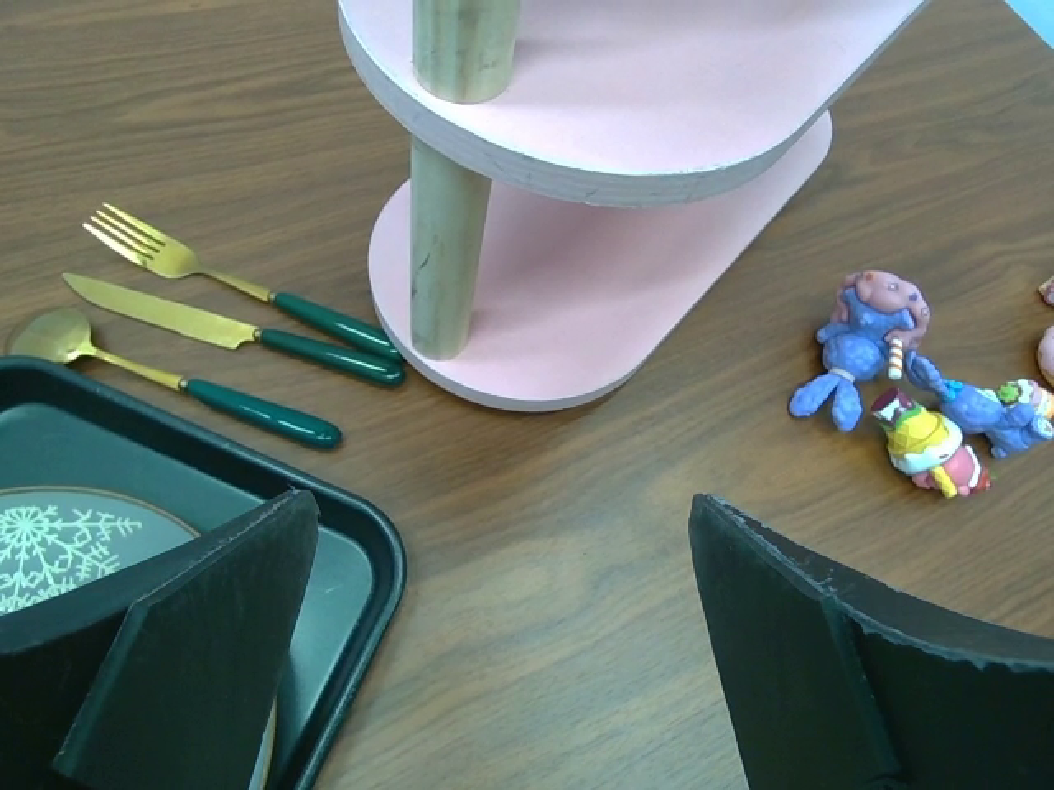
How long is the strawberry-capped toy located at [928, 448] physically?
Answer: ~7.8 cm
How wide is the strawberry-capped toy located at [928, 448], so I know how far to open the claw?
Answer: ~3.8 cm
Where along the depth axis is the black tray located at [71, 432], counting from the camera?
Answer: ~31.7 cm
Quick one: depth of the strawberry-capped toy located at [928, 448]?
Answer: ~35.9 cm
